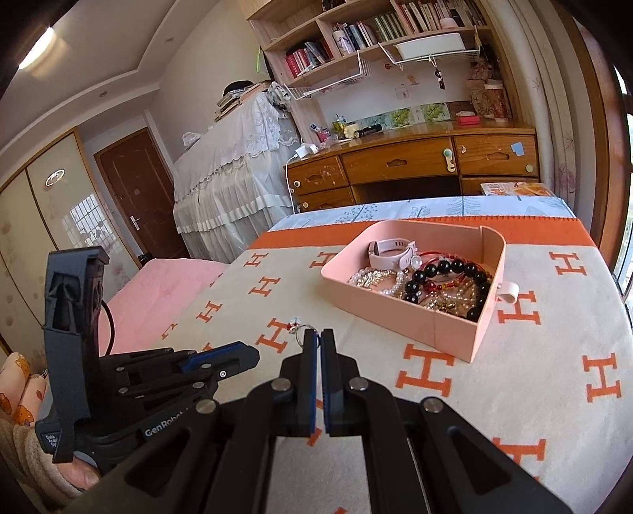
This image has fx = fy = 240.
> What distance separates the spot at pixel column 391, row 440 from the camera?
5.2 cm
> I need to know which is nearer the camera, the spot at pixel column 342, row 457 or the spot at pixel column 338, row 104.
The spot at pixel column 342, row 457
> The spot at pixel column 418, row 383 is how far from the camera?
16.7 cm
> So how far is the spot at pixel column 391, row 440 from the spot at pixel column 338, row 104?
165.7 cm
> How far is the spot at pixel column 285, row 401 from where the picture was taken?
7.4 cm
